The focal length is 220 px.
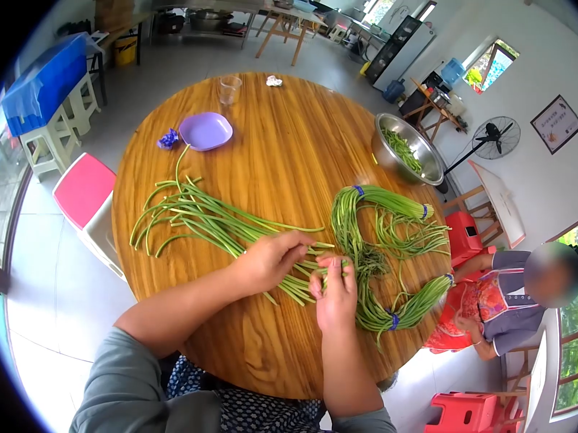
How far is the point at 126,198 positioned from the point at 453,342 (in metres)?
1.234

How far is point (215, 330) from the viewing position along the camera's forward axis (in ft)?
1.103

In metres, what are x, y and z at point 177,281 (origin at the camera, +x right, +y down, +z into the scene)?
(-0.203, 0.113, 0.353)

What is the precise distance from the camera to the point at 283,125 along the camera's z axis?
0.640 metres

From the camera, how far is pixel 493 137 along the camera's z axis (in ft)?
5.529

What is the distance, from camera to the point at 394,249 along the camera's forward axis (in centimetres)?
55.2

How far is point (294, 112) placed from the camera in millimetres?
696

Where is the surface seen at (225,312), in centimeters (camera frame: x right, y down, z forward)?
(-11.5, 16.6, 35.6)

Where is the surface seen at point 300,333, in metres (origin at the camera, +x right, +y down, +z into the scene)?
(0.017, 0.218, 0.376)

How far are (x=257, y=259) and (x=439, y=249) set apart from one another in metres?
0.657

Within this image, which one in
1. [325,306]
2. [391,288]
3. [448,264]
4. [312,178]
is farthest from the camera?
[448,264]

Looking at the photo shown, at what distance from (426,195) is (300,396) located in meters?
0.814

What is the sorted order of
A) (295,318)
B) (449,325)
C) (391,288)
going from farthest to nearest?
(449,325) → (391,288) → (295,318)

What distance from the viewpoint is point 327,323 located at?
1.058 feet

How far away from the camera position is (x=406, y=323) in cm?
42.6

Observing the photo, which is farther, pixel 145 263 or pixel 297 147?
pixel 297 147

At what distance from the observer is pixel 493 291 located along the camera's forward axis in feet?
1.961

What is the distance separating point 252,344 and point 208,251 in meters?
0.188

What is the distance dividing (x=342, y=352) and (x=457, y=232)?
136.1cm

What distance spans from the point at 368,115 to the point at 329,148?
1.358 ft

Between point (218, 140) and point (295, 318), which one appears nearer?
point (295, 318)

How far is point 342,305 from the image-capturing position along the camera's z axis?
12.25 inches

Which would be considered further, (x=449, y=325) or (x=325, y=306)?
(x=449, y=325)
